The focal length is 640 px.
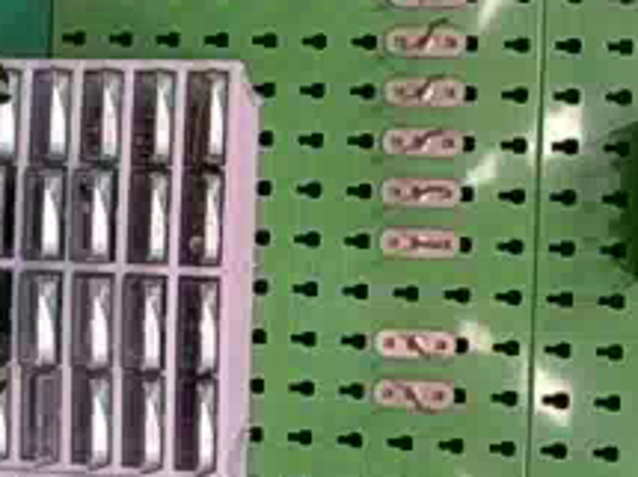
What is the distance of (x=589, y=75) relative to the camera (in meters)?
0.74

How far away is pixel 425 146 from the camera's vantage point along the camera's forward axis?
0.74m

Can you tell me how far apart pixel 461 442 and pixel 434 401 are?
67mm

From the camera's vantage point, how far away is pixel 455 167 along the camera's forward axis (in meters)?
0.74

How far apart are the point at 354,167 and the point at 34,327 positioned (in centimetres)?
38.6

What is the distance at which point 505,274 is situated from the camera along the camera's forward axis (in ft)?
2.42

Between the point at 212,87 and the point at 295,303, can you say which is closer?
the point at 212,87

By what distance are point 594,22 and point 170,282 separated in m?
0.56

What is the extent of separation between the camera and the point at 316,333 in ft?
2.43

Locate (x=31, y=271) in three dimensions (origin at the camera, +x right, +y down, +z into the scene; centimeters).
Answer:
(-26.1, 3.0, 56.3)

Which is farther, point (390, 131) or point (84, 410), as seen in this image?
point (390, 131)

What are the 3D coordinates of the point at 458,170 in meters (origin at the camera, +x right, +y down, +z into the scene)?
(0.158, -0.078, 0.744)

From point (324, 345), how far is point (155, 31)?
0.42 metres

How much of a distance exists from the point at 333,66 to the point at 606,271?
387 mm

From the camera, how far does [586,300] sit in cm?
73.7

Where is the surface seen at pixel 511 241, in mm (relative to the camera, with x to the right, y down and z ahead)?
(224, 3, 765)

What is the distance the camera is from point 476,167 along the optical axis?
29.27 inches

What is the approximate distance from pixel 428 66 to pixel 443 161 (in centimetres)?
11.2

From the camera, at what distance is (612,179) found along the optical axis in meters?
0.74

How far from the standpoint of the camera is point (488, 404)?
2.424 feet

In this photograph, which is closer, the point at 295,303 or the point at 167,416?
the point at 167,416
